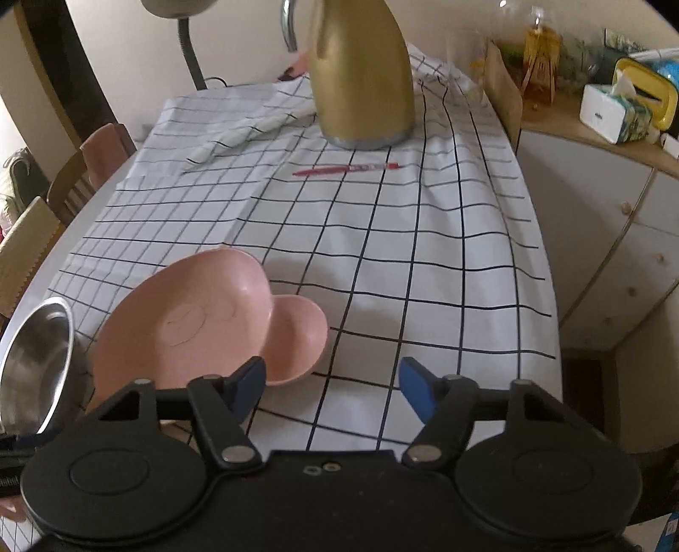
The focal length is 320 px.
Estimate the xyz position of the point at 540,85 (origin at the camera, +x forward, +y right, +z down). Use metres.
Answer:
(0.380, 0.366, -0.359)

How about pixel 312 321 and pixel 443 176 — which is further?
pixel 443 176

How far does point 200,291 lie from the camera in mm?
291

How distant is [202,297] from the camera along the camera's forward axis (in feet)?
0.955

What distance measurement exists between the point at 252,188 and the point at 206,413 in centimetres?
37.7

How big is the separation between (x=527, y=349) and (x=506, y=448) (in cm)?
19.5

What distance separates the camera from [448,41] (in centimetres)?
37.9

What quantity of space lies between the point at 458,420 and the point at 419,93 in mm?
561

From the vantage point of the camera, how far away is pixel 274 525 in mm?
39

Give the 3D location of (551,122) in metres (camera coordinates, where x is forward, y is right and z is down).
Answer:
(0.372, 0.357, -0.273)

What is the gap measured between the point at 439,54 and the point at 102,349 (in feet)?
2.523

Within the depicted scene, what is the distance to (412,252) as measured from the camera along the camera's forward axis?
0.957 feet

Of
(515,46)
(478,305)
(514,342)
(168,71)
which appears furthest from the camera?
(168,71)

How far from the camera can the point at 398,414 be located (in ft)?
0.688

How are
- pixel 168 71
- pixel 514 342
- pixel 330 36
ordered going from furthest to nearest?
pixel 168 71, pixel 330 36, pixel 514 342

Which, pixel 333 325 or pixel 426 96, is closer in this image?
pixel 333 325

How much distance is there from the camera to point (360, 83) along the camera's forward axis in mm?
341

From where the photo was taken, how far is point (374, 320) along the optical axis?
25.7cm

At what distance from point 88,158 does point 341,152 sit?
1009mm

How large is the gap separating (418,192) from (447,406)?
307mm

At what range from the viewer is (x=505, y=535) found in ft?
0.108

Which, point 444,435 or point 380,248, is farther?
point 380,248

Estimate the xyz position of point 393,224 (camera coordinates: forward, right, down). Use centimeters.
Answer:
(31.7, 6.2, -6.7)
